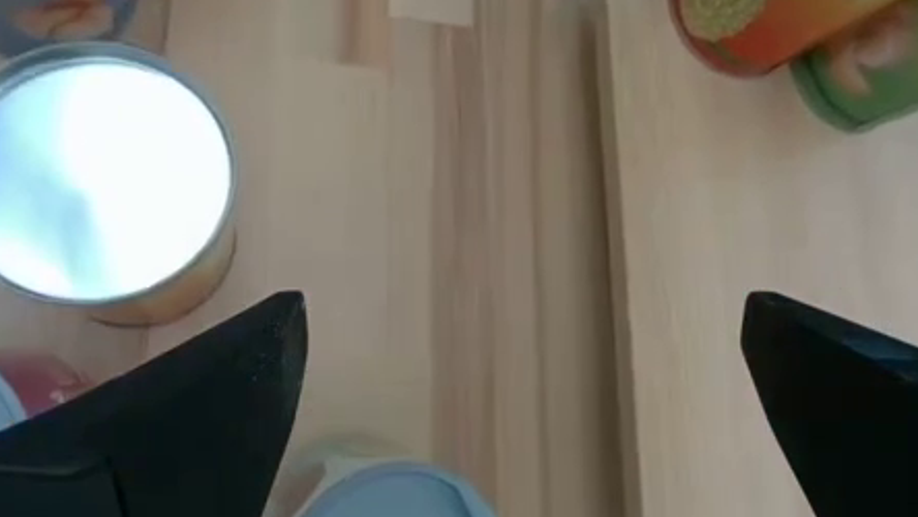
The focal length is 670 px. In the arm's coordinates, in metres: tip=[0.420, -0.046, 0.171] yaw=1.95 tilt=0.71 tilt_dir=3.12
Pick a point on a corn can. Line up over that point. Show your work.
Corn can: at (87, 187)
Going straight down, the gripper lands at: (366, 361)
Gap right in the image ≈ -0.086 m
Gap up in the image ≈ 0.035 m
Image right, in the arm's axes = (cos(yaw), sin(yaw)) = (cos(1.95), sin(1.95)) = (-0.370, 0.929)
Image up, in the arm's axes = (-sin(yaw), cos(yaw)) = (-0.929, -0.370)
Move = gap right × image right + gap up × image up = -0.086 × (-0.370, 0.929) + 0.035 × (-0.929, -0.370) = (-0.001, -0.093) m
New position = tip + move = (0.420, -0.046) + (-0.001, -0.093) = (0.419, -0.139) m
Length of the move = √((-0.001)² + (-0.093)²) = 0.093 m
Lined up before moving (within 0.02 m)? 0.093 ≥ 0.02, so no
